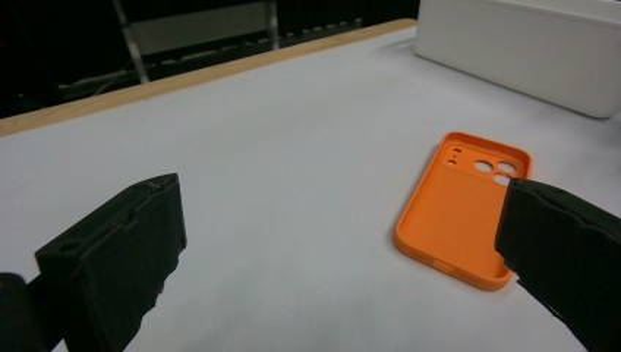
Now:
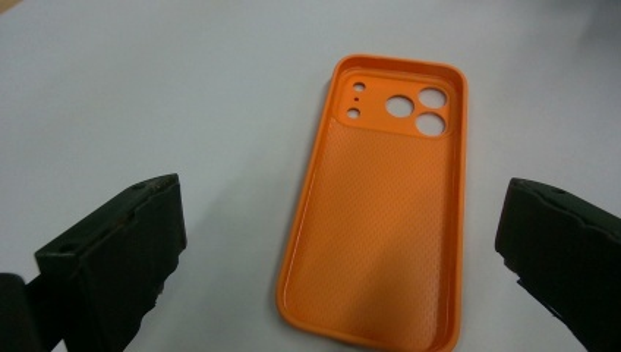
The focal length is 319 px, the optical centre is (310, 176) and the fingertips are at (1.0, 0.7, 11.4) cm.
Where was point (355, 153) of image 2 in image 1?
[450, 181]
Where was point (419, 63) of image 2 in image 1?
[501, 145]
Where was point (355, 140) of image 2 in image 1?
[452, 176]
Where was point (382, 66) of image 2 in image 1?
[475, 142]
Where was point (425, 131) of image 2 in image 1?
[499, 182]
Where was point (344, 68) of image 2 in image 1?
[449, 138]
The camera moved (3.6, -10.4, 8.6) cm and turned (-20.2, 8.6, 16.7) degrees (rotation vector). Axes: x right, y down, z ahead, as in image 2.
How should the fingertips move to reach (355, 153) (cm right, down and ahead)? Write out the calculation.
In image 1: (450, 181)
Lens distortion: small
Corrected for the turn = (450, 181) rotated by (20.2, -8.6, -16.7) degrees = (384, 33)
Shift in y = 33 - 153 = -120 px
Pixels from centre = 33 - 176 = -143 px
Depth = (focal length · move down - pixels from centre · move ahead) / shift = (319 · (-10.4) - (-143) · 8.6) / (-120) = (-3317.6 - (-1229.8)) / (-120) = -2087.8 / (-120) = 17.4 cm
Right of the camera = (x - centre x) · depth / focal length = (355 - 310) · 17.4 / 319 = 2.5 cm
Down from the camera = (y - centre y) · depth / focal length = (153 - 176) · 17.4 / 319 = -1.3 cm
From the fingertips = (right, down, depth) - fingertips = (2.5, -1.3, 17.4) - (1.0, 0.7, 11.4) = (1.5, -2.0, 6.0) cm
Between the fingers? no
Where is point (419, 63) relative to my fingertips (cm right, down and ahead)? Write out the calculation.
In image 1: (501, 145)
Lens distortion: small
Corrected for the turn = (501, 145) rotated by (20.2, -8.6, -16.7) degrees = (427, -22)
Shift in y = -22 - 63 = -85 px
Pixels from centre = -22 - 176 = -198 px
Depth = (focal length · move down - pixels from centre · move ahead) / shift = (319 · (-10.4) - (-198) · 8.6) / (-85) = (-3317.6 - (-1702.8)) / (-85) = -1614.8 / (-85) = 19.0 cm
Right of the camera = (x - centre x) · depth / focal length = (419 - 310) · 19.0 / 319 = 6.5 cm
Down from the camera = (y - centre y) · depth / focal length = (63 - 176) · 19.0 / 319 = -6.7 cm
From the fingertips = (right, down, depth) - fingertips = (6.5, -6.7, 19.0) - (1.0, 0.7, 11.4) = (5.5, -7.4, 7.6) cm
Between the fingers? no
